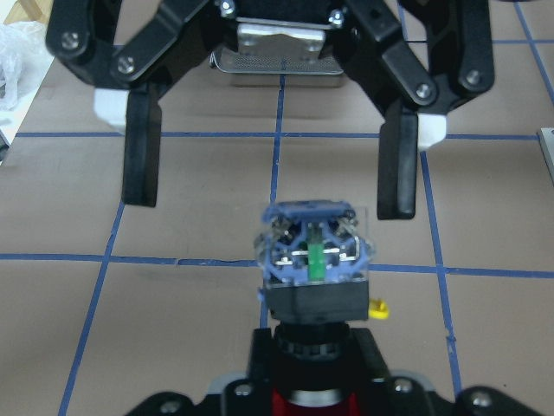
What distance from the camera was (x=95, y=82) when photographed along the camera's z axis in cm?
13.3

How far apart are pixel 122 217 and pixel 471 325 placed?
52.3 centimetres

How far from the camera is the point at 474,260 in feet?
1.837

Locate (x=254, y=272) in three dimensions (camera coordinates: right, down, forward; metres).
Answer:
(-0.036, 0.089, 0.569)

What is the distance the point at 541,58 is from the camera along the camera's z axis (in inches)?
29.54

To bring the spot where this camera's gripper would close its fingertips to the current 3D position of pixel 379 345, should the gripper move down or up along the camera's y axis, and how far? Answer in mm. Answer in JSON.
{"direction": "down", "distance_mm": 115}

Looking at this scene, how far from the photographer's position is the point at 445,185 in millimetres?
623

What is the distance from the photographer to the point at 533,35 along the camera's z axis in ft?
2.573

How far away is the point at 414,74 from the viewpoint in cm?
13.8

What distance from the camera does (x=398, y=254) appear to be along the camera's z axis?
1.873 feet

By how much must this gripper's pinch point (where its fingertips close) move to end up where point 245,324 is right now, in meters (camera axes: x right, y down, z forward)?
(-0.057, 0.095, 0.372)

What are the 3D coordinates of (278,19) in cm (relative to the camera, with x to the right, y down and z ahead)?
(0.0, -6.5, 13.7)

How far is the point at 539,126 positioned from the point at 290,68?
44.4cm

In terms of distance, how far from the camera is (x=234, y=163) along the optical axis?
2.191ft

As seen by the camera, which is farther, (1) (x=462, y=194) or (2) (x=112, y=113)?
(1) (x=462, y=194)

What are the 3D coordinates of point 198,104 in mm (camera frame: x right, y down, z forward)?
(-149, -194, 740)

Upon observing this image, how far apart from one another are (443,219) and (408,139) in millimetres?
497

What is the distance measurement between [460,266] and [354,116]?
0.308m

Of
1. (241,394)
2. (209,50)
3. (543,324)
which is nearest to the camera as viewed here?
(241,394)

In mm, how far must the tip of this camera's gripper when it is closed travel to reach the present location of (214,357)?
389

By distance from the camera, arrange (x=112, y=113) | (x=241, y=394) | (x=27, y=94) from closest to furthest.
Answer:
(x=241, y=394) < (x=112, y=113) < (x=27, y=94)

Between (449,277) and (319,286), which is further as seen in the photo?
(449,277)

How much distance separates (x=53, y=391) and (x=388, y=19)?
0.570 meters

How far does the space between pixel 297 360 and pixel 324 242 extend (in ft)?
0.133

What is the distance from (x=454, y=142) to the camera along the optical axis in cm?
66.5

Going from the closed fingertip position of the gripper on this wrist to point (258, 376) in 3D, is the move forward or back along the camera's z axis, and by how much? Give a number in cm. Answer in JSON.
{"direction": "back", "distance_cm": 3.8}

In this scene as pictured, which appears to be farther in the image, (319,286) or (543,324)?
(543,324)
